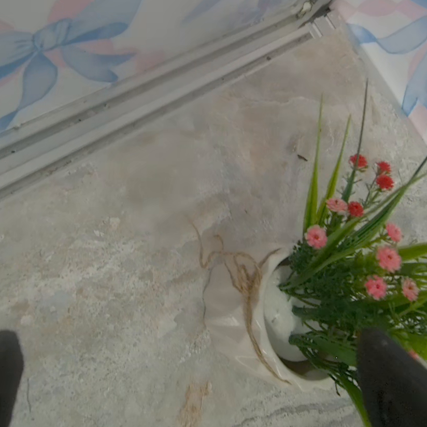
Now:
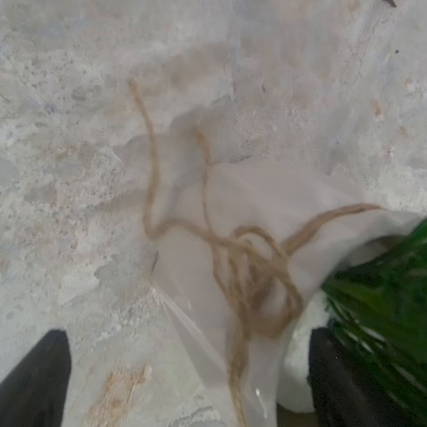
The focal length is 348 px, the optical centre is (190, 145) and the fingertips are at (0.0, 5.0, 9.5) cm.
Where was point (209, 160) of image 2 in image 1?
[224, 252]
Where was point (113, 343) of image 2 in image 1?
[188, 365]
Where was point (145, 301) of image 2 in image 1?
[202, 337]
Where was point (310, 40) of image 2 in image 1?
[265, 184]
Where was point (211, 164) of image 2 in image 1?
[225, 254]
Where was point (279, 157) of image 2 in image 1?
[262, 247]
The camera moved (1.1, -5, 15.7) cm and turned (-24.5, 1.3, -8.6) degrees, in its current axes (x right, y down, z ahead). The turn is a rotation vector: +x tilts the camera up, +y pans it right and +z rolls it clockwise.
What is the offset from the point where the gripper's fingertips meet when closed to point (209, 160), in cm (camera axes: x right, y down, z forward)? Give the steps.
Same point in image 1: (224, 252)
Lens distortion: small, but non-square pixels can throw off triangulation
Estimated depth: about 16.0 cm
Right of the camera = (x - centre x) * depth / focal length = (209 - 190) * 16.0 / 348 = 0.9 cm
Down from the camera = (y - centre y) * depth / focal length = (160 - 145) * 16.0 / 348 = 0.7 cm
Offset = (right, down, depth) - fingertips = (0.9, 0.7, 16.0) - (0.0, 5.0, 9.5) = (0.9, -4.3, 6.5) cm
Between the fingers? no
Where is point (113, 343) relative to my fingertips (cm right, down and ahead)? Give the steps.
Same point in image 1: (188, 365)
Lens distortion: small
With the camera's turn undone = (188, 365) rotated by (24.5, -1.3, 8.6) degrees = (163, 190)
Parallax in y = 190 - 343 = -153 px
Pixels from centre = 190 - 145 = 45 px
Depth = (focal length * move down - pixels from centre * move ahead) / parallax = (348 * (-5) - 45 * 15.7) / (-153) = (-1740 - 706.5) / (-153) = -2446.5 / (-153) = 16.0 cm
Right of the camera: about -3.5 cm
Down from the camera: about 8.5 cm
Offset = (right, down, depth) - fingertips = (-3.5, 8.5, 16.0) - (0.0, 5.0, 9.5) = (-3.5, 3.5, 6.5) cm
Between the fingers? no
